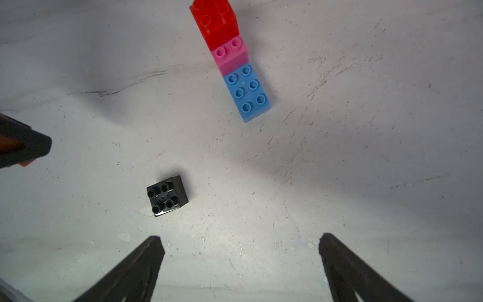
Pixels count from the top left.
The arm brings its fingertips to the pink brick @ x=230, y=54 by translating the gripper 9 mm to the left, 89 mm up and 118 mm forward.
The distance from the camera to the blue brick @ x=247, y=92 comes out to 178 mm.
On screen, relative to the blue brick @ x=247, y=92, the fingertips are lower.
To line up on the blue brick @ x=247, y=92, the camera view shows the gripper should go up.
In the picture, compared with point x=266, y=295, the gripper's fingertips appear higher.
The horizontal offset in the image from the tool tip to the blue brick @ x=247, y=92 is 8 mm to the right.
